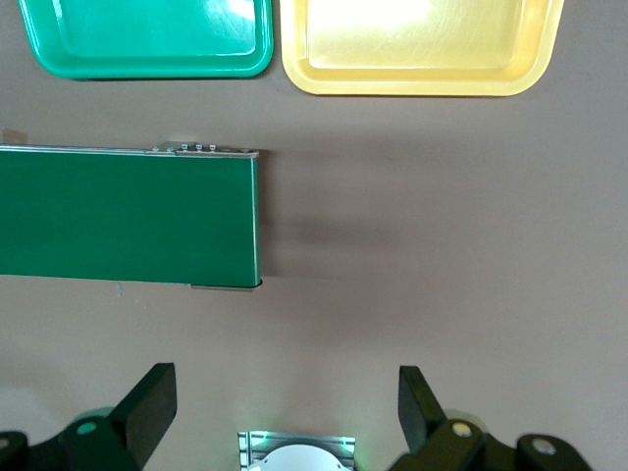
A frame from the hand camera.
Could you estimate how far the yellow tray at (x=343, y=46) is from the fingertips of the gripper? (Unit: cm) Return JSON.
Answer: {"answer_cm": 35.2}
